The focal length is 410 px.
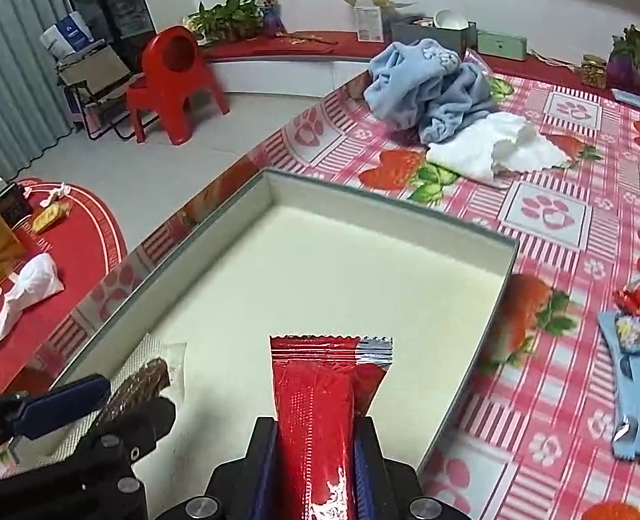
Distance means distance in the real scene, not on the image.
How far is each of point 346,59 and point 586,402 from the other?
160.3 centimetres

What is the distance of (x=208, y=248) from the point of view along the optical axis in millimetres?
306

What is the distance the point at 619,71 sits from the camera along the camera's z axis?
101.6cm

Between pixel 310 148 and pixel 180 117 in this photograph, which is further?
pixel 180 117

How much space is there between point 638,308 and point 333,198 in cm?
23.7

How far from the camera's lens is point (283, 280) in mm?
290

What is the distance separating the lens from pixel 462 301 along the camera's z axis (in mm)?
255

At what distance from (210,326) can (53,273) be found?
1.345 feet

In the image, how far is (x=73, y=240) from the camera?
0.617 m

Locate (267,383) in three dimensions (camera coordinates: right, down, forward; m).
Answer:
(-0.031, 0.072, 0.232)

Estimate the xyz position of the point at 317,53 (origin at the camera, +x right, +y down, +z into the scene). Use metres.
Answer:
(-0.009, -0.866, 1.566)

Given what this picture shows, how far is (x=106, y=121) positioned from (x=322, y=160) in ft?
7.837

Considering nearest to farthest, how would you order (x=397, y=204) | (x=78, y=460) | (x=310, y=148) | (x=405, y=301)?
1. (x=78, y=460)
2. (x=405, y=301)
3. (x=397, y=204)
4. (x=310, y=148)

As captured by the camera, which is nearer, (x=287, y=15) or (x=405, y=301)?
(x=405, y=301)

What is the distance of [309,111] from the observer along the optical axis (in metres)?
0.404

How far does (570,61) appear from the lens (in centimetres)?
120.6

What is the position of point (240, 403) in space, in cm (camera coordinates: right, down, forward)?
(-4.6, 8.2, 22.5)

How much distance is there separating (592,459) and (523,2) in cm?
159.8

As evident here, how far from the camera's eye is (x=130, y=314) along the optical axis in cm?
25.8

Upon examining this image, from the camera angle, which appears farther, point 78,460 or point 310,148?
point 310,148

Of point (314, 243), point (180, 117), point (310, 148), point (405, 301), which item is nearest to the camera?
point (405, 301)

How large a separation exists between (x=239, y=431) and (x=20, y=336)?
0.470 m

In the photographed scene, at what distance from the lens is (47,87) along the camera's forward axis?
90.25 inches
